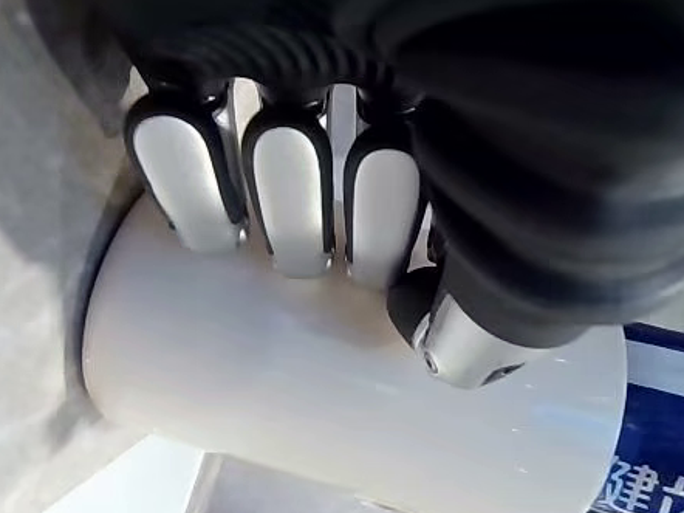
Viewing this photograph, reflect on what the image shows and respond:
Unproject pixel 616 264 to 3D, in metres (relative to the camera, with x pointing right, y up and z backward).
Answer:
(0.038, -0.001, -0.062)

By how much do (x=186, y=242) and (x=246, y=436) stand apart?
5.4 centimetres

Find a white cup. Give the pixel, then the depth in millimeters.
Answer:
(319, 403), 119 millimeters

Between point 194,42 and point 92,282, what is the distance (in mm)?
81

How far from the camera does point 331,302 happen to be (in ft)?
0.40

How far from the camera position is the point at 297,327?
0.398 feet

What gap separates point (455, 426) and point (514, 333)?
48mm

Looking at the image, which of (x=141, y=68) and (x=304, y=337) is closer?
(x=141, y=68)

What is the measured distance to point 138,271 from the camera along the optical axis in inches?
5.04

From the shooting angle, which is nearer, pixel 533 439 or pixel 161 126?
pixel 161 126

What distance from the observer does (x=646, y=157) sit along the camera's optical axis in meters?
0.05

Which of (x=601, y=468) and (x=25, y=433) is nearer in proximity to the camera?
(x=601, y=468)

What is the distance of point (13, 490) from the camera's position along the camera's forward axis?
0.14 metres

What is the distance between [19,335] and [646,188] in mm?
134

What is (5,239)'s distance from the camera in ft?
0.34

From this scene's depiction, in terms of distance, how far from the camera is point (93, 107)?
0.382 feet

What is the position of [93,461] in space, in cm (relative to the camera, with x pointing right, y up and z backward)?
(-8.9, -7.5, -17.4)

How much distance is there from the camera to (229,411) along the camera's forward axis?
12.4 cm
